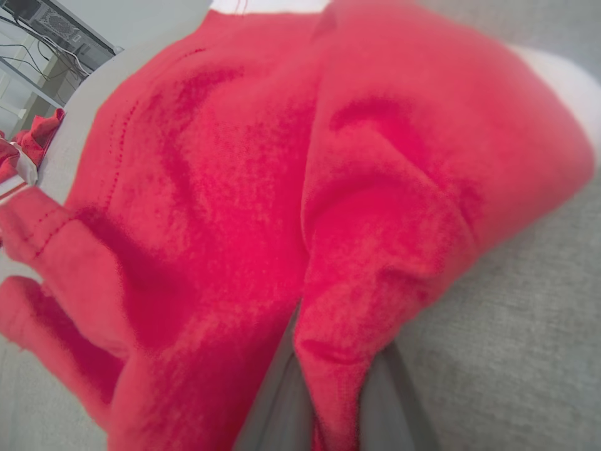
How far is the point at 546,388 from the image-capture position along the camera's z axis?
0.222 feet

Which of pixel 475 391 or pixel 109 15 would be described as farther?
pixel 109 15

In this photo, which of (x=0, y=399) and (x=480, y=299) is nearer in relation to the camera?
(x=480, y=299)

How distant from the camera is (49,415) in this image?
0.599 feet

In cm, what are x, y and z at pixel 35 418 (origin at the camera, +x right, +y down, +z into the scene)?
(-15.9, 11.6, 19.3)

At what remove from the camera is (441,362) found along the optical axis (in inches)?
3.23

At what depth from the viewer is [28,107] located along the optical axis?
1.711 meters

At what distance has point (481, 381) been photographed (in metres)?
0.076

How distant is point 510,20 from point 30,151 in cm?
48.3

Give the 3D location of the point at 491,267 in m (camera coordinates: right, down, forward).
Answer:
(0.055, 0.012, 0.084)

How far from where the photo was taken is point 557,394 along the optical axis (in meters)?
0.066

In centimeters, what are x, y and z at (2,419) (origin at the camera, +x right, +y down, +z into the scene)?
(-20.7, 13.5, 22.2)

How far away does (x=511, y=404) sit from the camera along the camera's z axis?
0.071 meters

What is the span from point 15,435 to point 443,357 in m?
0.272

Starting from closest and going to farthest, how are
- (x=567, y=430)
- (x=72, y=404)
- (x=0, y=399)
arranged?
(x=567, y=430), (x=72, y=404), (x=0, y=399)

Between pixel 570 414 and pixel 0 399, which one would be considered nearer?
pixel 570 414

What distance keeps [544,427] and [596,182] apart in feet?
0.220

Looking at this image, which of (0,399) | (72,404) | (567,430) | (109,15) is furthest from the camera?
(109,15)

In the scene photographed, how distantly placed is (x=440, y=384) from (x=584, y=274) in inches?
1.88

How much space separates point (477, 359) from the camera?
0.255ft

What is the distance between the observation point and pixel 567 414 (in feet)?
0.210

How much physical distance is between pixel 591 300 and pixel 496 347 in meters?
0.026

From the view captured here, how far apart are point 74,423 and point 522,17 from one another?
0.283m
